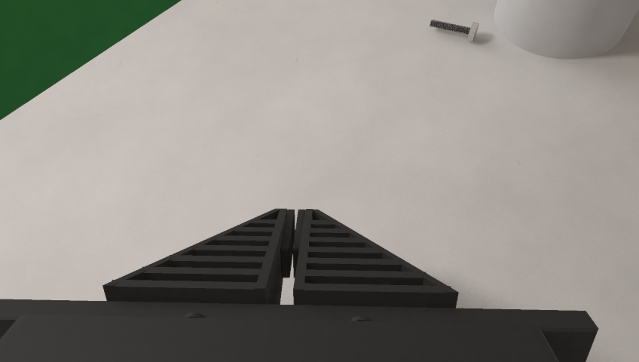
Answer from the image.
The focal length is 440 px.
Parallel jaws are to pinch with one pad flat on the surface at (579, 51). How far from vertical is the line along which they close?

90°

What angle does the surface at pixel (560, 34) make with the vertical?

0°

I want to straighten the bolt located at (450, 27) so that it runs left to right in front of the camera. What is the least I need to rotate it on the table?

27°

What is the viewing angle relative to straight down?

34°

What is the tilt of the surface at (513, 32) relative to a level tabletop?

90°

